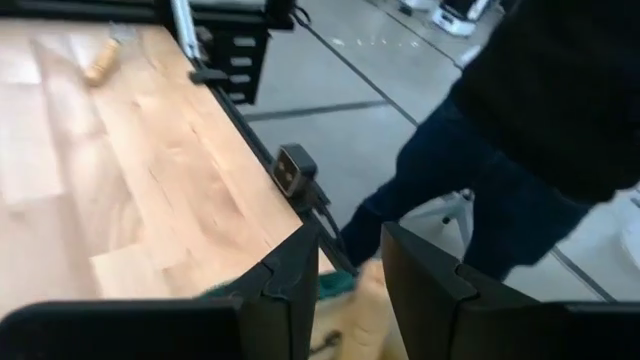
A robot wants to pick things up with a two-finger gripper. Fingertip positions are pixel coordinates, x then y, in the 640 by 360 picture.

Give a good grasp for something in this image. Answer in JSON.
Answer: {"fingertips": [[91, 62], [120, 68]]}

